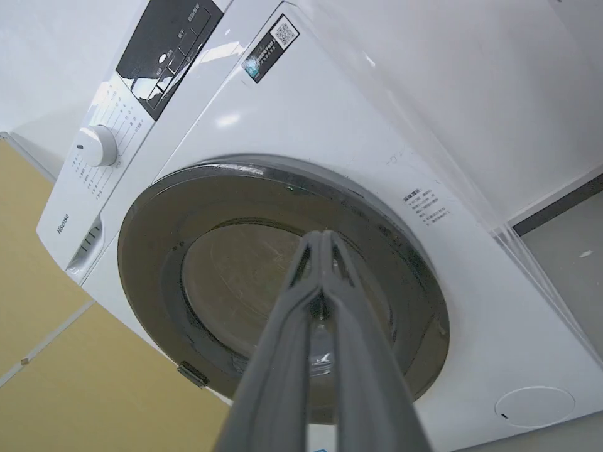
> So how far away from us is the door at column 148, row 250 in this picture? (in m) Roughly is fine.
0.46 metres
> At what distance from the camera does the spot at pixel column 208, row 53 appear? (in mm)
332 millimetres
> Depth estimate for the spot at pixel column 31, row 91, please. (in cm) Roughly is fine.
107 centimetres
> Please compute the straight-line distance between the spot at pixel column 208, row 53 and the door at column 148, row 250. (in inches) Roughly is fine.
11 inches
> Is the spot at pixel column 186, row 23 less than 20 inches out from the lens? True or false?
true
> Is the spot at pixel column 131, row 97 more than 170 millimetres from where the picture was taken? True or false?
true
